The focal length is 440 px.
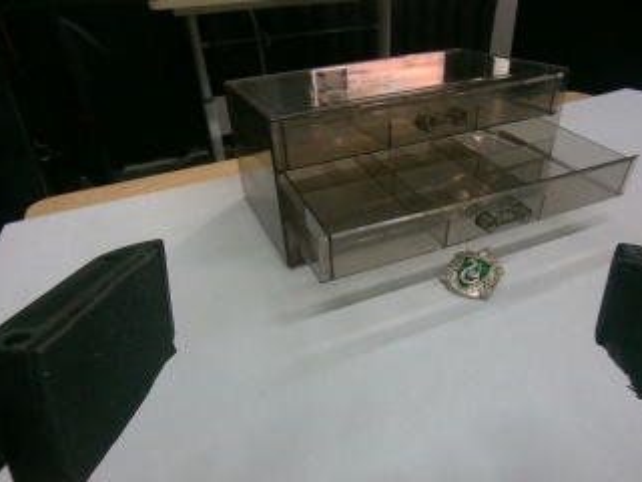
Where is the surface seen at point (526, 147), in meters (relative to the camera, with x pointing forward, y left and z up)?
(0.338, -0.164, 0.074)

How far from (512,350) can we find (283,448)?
130 mm

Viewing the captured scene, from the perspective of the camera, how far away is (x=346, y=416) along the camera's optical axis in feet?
0.676

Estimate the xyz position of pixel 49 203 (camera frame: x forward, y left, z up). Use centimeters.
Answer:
(49.1, 29.8, 4.1)

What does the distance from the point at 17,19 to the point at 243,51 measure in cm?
70.2

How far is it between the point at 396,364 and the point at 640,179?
12.46 inches

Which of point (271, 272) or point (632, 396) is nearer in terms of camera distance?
point (632, 396)

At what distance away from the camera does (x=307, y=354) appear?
24.2cm

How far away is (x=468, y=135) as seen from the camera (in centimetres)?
33.4

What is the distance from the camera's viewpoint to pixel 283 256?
0.309 meters

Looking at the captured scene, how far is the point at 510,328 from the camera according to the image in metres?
0.243

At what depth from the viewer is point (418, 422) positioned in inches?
7.83

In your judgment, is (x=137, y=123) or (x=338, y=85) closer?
(x=338, y=85)

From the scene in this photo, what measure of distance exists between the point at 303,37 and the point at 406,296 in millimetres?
1665

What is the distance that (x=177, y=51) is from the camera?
1.569 m

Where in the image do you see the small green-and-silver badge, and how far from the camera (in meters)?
(470,272), 0.275 meters

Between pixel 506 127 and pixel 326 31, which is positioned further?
pixel 326 31

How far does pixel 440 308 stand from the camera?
263mm
